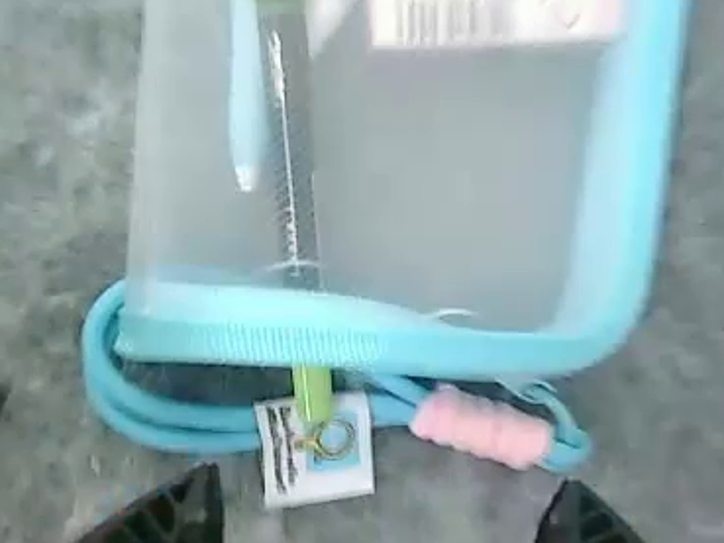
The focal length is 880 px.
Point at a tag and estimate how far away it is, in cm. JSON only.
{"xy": [324, 465], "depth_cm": 24.0}
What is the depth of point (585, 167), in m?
0.234
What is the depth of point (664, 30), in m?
0.216
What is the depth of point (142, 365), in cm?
23.4
